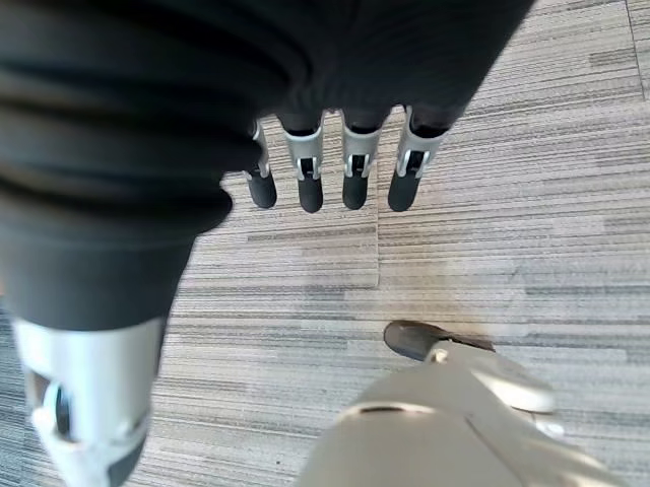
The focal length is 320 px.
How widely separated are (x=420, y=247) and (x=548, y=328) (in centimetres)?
23.4

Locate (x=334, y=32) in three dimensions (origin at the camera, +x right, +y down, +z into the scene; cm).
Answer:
(0.5, -4.4, 6.2)

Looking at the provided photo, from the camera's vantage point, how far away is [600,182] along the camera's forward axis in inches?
20.13

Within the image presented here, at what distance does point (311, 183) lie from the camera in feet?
0.600

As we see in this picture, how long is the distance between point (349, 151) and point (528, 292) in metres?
0.507

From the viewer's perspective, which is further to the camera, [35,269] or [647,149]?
[647,149]

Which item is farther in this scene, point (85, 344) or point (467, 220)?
point (467, 220)

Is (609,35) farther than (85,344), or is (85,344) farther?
(609,35)

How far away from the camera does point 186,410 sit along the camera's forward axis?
26.77 inches

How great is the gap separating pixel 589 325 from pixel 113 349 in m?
0.646

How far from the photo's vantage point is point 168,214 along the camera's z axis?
0.066 metres

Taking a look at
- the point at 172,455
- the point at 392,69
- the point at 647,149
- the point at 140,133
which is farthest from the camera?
the point at 172,455

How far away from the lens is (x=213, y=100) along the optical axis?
62mm

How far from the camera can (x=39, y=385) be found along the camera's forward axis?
0.076m

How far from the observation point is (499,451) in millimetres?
157

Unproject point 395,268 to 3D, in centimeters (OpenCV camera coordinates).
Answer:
(15.7, 1.7, 58.6)

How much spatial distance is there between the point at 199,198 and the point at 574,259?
628 millimetres

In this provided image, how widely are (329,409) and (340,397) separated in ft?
0.103

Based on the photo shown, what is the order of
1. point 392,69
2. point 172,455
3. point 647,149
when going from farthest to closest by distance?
point 172,455 → point 647,149 → point 392,69

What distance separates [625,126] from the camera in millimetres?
508

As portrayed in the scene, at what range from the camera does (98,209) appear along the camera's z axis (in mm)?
59

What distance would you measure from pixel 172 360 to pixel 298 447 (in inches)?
12.80

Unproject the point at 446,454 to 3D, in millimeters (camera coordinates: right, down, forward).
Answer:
(64, 92, 151)
